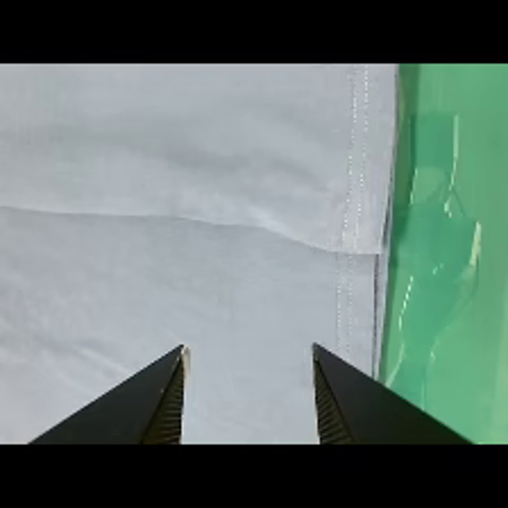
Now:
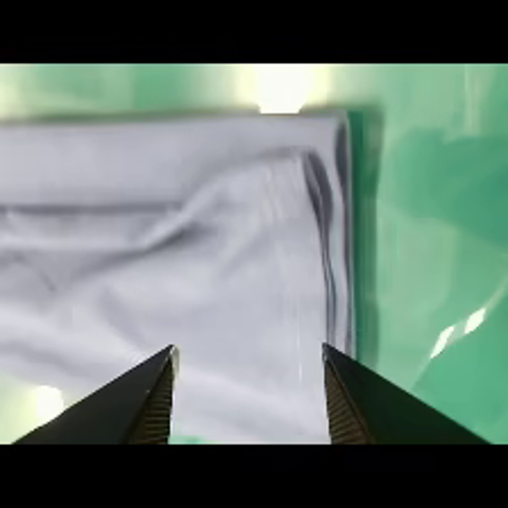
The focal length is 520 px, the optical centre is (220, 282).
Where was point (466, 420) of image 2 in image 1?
[453, 274]
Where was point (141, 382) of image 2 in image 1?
on the gripper
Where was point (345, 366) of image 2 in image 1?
on the gripper
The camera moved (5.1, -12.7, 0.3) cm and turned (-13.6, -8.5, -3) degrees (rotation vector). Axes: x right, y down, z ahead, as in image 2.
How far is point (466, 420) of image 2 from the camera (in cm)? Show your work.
In image 1: (453, 274)
Lens distortion: small
Without the rotation = (453, 274) rotated by (13.6, 8.5, 3) degrees = (566, 157)
Shift in y = 157 − 420 = -263 px
Pixels from centre = 157 − 282 = -125 px
Depth = (focal length × move down − pixels from centre × move ahead) ÷ shift = (520 × (-12.7) − (-125) × 0.3) ÷ (-263) = (-6604 − (-37.5)) ÷ (-263) = -6566.5 ÷ (-263) = 25.0 cm
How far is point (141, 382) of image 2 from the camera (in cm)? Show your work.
In image 1: it moves with the camera, so can't triangulate
Depth ≈ 13.5 cm
